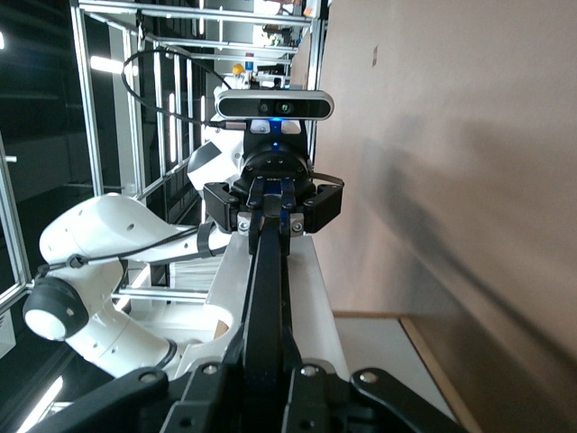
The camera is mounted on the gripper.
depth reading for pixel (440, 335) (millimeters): 314
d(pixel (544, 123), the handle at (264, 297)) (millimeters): 192
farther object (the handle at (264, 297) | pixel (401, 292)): pixel (401, 292)
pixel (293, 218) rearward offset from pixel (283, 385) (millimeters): 135
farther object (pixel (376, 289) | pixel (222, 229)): pixel (376, 289)
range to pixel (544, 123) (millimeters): 205
